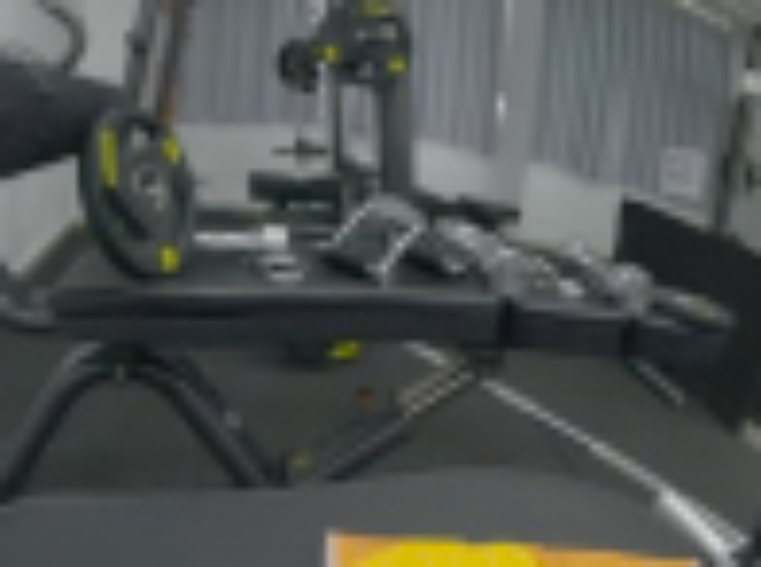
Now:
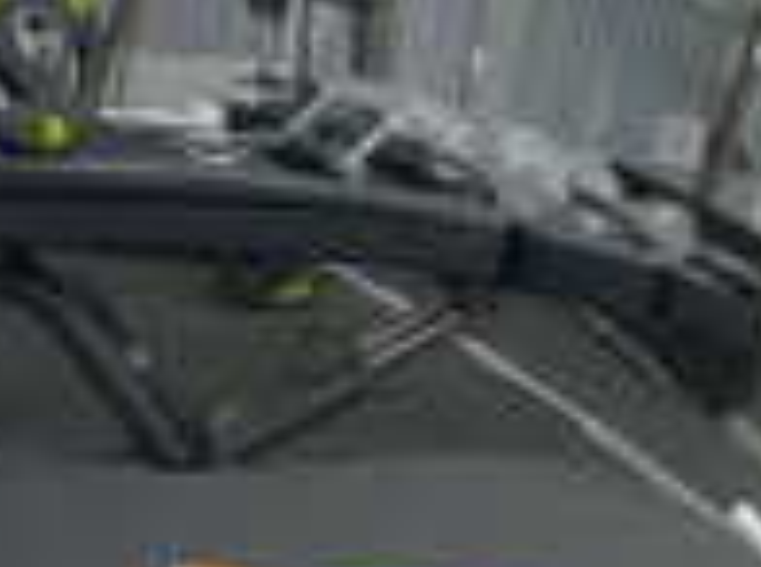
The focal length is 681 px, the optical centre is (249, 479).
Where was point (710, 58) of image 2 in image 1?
[716, 75]
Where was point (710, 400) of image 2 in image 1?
[725, 413]
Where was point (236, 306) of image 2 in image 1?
[298, 367]
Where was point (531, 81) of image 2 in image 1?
[550, 121]
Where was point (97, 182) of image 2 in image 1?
[208, 301]
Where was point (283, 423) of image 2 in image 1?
[346, 462]
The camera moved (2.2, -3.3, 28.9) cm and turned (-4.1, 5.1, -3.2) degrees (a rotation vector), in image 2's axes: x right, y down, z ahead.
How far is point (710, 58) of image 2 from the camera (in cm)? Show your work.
Match in image 1: (716, 75)
Lens distortion: too large to triangulate
Depth by eye: about 377.9 cm
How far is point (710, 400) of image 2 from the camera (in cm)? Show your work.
Match in image 1: (725, 413)
Lens distortion: too large to triangulate
Depth by eye: about 208.4 cm
